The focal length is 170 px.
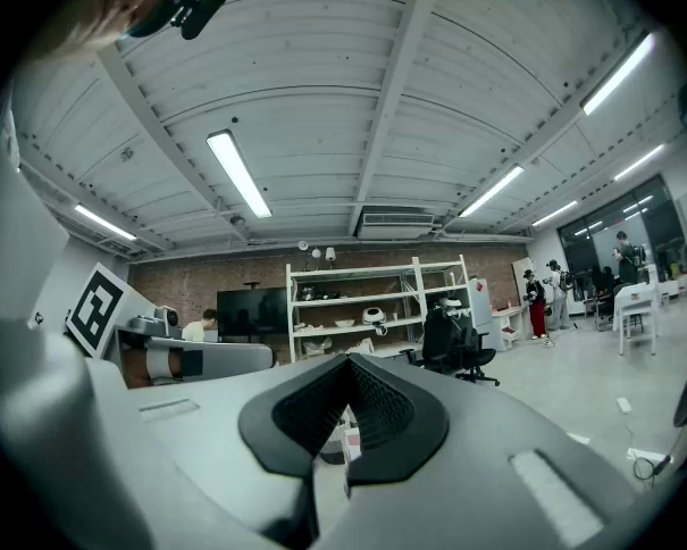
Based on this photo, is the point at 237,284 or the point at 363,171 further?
the point at 237,284

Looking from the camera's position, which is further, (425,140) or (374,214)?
(374,214)

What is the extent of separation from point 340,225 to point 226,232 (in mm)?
2127

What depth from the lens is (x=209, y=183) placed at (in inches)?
65.68

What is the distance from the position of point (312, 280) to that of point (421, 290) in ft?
5.651

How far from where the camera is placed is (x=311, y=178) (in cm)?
190.5

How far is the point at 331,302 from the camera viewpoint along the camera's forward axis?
2319 mm

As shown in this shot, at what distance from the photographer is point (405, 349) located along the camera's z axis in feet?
7.097

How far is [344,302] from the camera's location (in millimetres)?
2403

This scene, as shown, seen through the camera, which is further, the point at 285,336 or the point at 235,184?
the point at 285,336

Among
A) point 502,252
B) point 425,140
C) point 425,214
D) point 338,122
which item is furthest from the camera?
point 502,252

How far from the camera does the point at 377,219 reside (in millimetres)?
2526

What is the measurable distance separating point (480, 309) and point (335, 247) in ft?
9.471

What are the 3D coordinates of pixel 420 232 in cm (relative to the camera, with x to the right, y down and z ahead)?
(141.1, -78.0, 289.7)

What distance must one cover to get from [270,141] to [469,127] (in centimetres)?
200.3

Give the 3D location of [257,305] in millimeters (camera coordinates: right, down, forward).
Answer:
(-1290, 452, 2402)

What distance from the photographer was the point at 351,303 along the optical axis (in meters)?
2.900

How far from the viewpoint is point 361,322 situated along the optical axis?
2837mm

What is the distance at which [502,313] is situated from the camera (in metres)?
2.747

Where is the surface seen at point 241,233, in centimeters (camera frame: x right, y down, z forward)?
(-175.7, -70.0, 265.8)

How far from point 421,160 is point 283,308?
2693 mm

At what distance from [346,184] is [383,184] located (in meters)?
0.497

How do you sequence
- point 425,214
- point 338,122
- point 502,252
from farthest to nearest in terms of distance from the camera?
point 502,252, point 425,214, point 338,122
